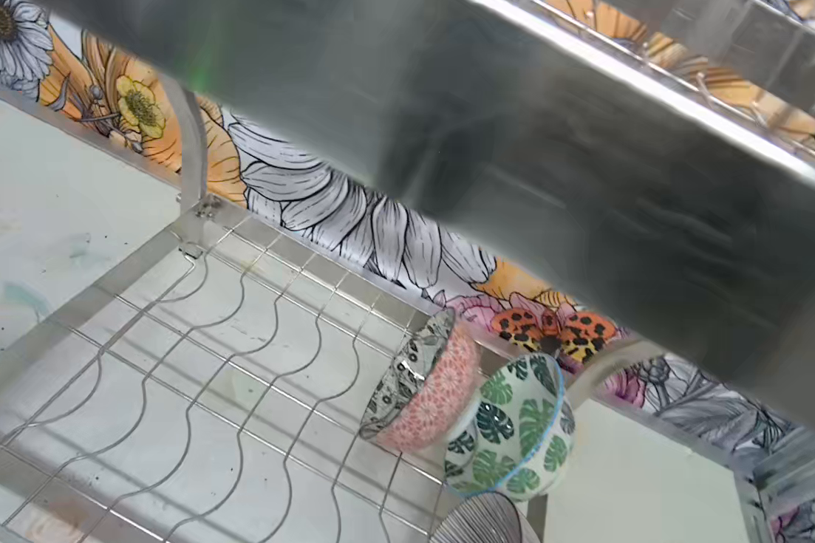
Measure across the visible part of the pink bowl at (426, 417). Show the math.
Actual size ~ 9.1 cm
Opposite edges: (399, 451), (476, 343)
Size in the image = sqrt((476 - 399)**2 + (451 - 343)**2) = 133 px
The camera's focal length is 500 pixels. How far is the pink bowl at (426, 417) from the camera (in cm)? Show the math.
Depth = focal length * actual size / size in the image = 500 * 9.1 / 133 = 34.2 cm
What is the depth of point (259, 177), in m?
0.565
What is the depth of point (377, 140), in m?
0.074
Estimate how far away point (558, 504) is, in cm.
45.8
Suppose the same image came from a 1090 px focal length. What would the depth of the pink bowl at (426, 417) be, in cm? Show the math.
Depth = focal length * actual size / size in the image = 1090 * 9.1 / 133 = 74.6 cm
